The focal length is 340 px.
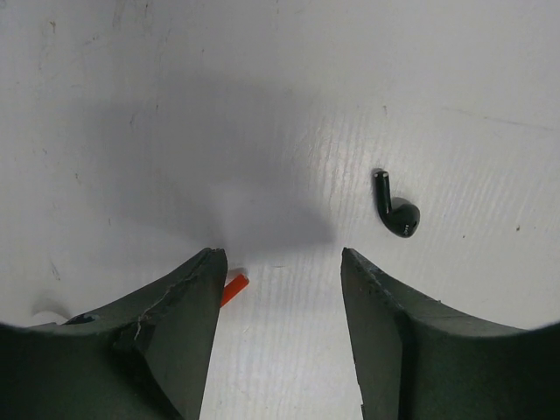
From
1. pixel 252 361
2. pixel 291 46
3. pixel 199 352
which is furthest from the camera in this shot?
pixel 252 361

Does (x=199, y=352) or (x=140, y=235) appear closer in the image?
(x=199, y=352)

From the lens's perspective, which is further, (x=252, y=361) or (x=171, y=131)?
(x=252, y=361)

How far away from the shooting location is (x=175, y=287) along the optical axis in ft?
0.32

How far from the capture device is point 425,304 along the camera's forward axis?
8.4 cm

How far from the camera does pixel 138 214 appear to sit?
145 millimetres

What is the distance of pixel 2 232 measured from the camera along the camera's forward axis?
0.460ft

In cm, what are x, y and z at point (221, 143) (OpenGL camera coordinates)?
(-2.4, 2.9, -14.0)

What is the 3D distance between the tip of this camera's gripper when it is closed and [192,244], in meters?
0.04

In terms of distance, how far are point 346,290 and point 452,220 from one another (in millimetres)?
70

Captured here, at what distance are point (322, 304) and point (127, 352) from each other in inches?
4.77

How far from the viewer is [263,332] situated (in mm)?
172

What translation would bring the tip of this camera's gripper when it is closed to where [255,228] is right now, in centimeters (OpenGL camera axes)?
(-1.1, 1.1, -0.4)

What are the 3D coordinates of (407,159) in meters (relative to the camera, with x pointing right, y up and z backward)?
(0.056, 0.024, -0.152)

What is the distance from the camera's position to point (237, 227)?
15.2cm

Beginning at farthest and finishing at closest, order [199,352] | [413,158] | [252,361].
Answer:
[252,361] > [413,158] > [199,352]

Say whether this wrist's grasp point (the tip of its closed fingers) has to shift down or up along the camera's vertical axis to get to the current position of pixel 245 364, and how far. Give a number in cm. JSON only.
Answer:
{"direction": "down", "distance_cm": 6.0}

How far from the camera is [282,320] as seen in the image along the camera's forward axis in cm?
17.1

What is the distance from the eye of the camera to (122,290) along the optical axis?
155mm

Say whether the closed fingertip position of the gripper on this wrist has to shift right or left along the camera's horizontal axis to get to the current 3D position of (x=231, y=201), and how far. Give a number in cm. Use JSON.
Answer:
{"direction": "left", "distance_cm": 2.1}

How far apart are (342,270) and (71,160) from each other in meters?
0.12

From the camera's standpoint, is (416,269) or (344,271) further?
(416,269)

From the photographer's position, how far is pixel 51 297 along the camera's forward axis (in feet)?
0.50

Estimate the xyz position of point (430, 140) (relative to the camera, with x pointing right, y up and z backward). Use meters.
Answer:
(0.066, 0.032, -0.151)

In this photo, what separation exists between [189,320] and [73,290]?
85 mm

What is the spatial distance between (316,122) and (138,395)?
0.11 metres

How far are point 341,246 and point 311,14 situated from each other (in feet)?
0.32
